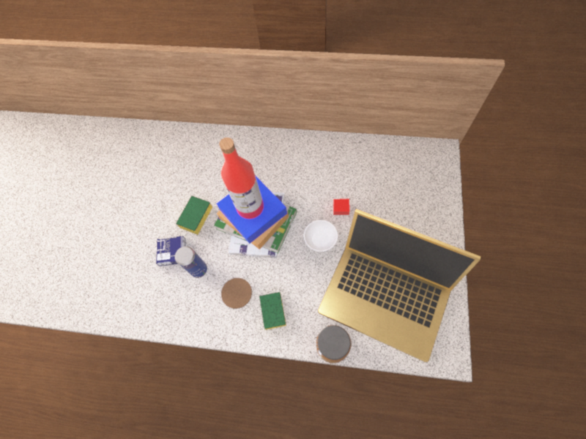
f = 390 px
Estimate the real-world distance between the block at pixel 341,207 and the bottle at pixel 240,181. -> ~0.391 m
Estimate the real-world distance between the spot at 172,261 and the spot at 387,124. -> ~0.789 m
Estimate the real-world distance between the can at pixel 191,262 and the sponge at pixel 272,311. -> ~0.255 m
